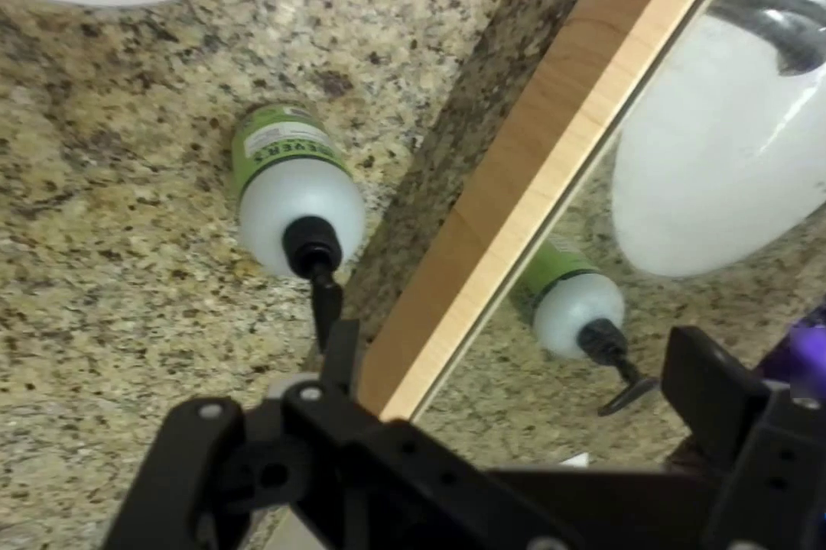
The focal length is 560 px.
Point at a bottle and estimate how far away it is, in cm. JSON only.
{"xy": [569, 299], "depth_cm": 38.2}
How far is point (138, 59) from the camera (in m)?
0.330
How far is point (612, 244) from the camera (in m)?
0.532
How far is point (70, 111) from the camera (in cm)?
33.5
